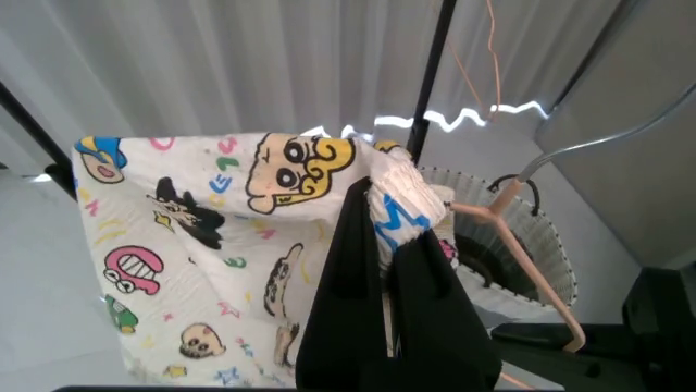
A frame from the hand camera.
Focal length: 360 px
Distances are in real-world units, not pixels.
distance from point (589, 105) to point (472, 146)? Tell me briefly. Around 1.6 ft, point to point.
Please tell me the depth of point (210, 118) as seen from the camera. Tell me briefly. The depth is 4.8 ft.
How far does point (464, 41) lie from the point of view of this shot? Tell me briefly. Estimated at 4.7 ft.
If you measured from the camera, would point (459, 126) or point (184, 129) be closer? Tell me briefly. That would be point (184, 129).
